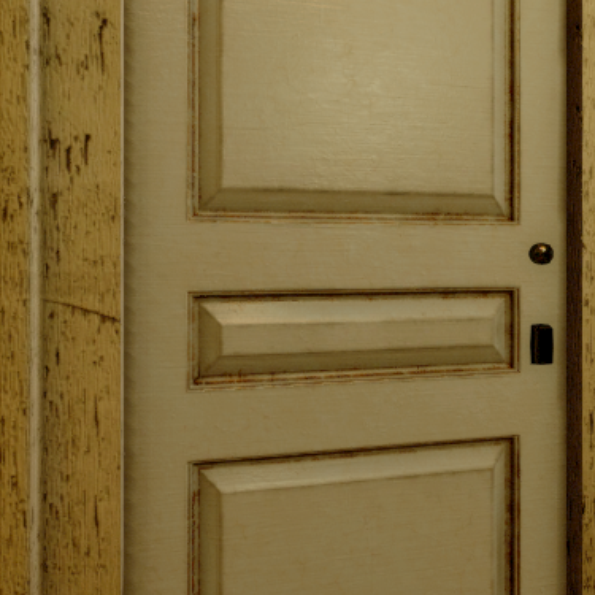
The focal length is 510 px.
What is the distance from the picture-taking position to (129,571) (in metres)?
1.14

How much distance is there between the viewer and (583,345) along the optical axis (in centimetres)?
129

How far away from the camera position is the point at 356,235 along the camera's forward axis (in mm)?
1188

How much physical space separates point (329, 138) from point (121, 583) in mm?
1046

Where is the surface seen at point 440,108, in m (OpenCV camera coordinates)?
(0.35, -0.46, 1.21)

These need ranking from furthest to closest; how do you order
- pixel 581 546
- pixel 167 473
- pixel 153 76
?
pixel 581 546 → pixel 167 473 → pixel 153 76

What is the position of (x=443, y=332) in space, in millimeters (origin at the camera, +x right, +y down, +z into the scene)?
(354, 79, 1260)

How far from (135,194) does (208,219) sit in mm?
164

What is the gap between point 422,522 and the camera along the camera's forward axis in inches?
50.7

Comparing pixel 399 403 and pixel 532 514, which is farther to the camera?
pixel 532 514

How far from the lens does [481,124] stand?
1.24 m

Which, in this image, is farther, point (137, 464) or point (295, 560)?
point (295, 560)

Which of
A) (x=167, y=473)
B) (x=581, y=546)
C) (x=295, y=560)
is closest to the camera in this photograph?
(x=167, y=473)

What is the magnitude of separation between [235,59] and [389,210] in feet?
1.64

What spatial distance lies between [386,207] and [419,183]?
0.10m

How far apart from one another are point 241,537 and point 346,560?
259 mm

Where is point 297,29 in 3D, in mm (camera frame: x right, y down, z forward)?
(-1, -617, 1114)

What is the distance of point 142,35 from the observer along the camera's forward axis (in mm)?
1039

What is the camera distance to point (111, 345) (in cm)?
104

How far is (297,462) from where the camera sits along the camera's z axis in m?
1.22

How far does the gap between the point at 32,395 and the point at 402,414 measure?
31.9 inches

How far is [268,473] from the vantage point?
1.20m
